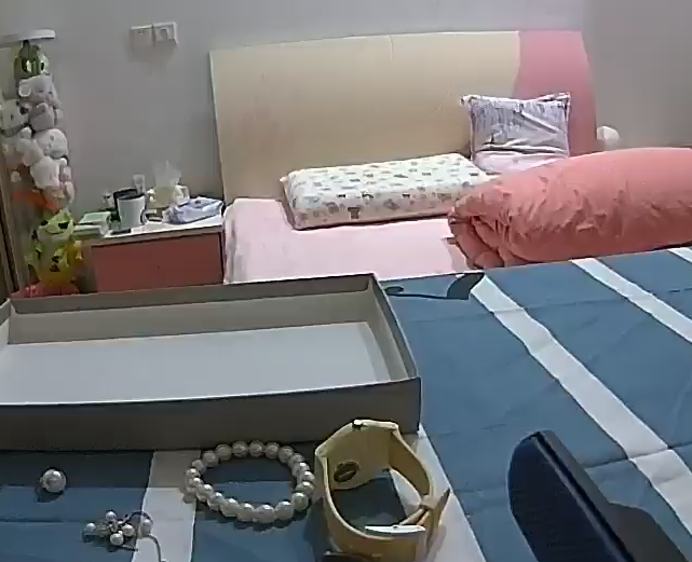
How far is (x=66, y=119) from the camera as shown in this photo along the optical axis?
226.7cm

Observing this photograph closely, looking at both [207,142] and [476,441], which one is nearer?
[476,441]

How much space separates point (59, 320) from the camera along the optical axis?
1.771 ft

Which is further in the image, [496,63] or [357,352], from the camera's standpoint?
[496,63]

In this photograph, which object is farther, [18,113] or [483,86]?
[483,86]

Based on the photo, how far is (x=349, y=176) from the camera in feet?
7.265

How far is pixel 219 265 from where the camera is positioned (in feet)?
7.083

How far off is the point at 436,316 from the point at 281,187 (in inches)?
73.21

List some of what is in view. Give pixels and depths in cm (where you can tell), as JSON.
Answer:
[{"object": "yellow watch", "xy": [382, 507], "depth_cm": 31.8}, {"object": "pearl bracelet", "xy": [249, 487]}, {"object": "empty grey tray", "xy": [171, 403], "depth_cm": 35.9}]

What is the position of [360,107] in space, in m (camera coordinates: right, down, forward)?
(0.060, -0.625, 2.363)

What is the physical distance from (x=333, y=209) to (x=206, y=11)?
920mm

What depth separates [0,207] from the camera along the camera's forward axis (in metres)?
2.278

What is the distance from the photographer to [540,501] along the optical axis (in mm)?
100

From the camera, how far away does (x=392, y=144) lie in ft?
7.901

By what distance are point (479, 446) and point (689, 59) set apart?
2.889 m

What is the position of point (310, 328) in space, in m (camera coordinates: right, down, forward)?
(-0.028, 0.038, 0.539)

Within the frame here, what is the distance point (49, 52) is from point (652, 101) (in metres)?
2.481

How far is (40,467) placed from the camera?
0.350 m
